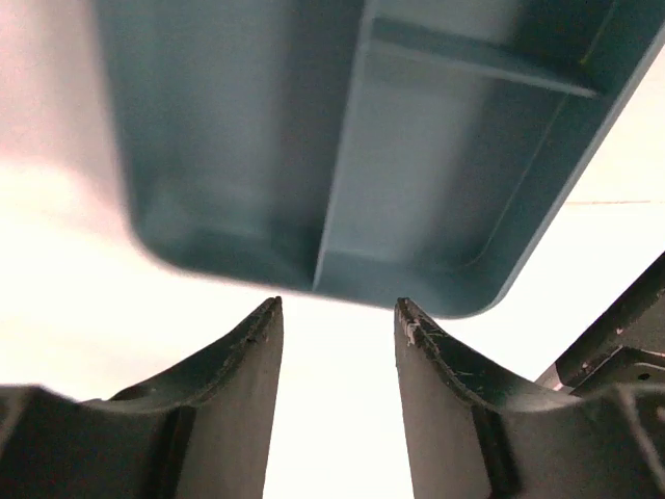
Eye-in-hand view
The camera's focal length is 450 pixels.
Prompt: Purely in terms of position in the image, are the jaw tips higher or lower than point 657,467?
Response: Higher

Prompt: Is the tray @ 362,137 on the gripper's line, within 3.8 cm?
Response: Yes

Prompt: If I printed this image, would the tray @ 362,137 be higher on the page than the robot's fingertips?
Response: Yes

